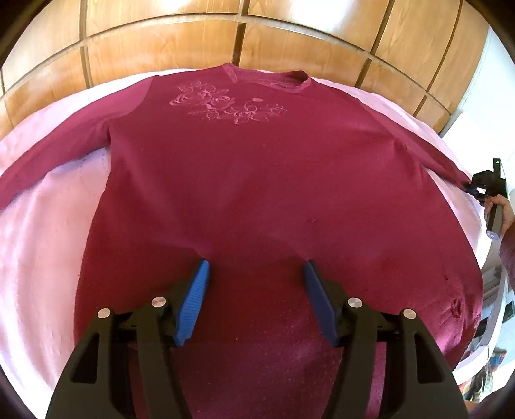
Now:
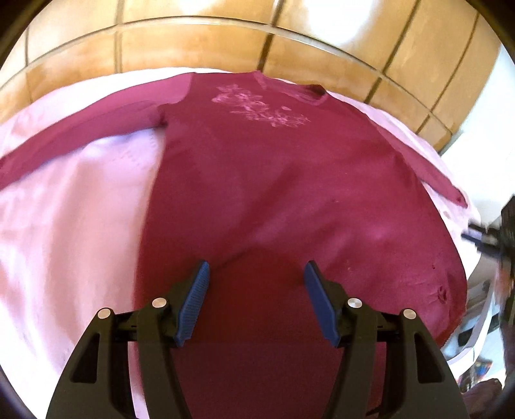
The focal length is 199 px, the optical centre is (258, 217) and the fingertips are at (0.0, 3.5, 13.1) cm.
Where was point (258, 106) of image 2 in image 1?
[222, 102]
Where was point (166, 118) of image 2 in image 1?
[110, 134]
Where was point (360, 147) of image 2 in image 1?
[352, 137]
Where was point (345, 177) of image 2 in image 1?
[335, 171]
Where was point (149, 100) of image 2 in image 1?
[102, 115]
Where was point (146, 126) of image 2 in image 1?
[99, 146]
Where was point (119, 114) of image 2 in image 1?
[72, 137]
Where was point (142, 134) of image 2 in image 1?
[96, 155]
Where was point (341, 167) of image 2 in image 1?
[329, 161]
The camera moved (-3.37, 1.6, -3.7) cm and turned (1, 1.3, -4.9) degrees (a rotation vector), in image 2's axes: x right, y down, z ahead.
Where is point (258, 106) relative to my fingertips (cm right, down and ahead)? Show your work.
Match in image 1: (222, 102)
Lens distortion: too large to triangulate
Estimated depth ≈ 22.6 cm
Right of the camera ≈ 0.0 cm
Down from the camera ≈ -14.1 cm
From the fingertips = (right, down, depth) - fingertips = (0.0, -14.1, 22.6) - (0.0, 3.5, 13.1) = (0.0, -17.6, 9.5) cm
Is that point where the fingertips would close? no
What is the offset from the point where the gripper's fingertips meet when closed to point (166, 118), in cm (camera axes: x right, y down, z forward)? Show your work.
Match in image 1: (110, 134)
Lens distortion: too large to triangulate
Estimated depth ≈ 17.0 cm
Right of the camera ≈ -9.4 cm
Down from the camera ≈ -10.2 cm
From the fingertips = (right, down, depth) - fingertips = (-9.4, -10.2, 17.0) - (0.0, 3.5, 13.1) = (-9.4, -13.7, 3.9) cm
Is that point where the fingertips would close? no
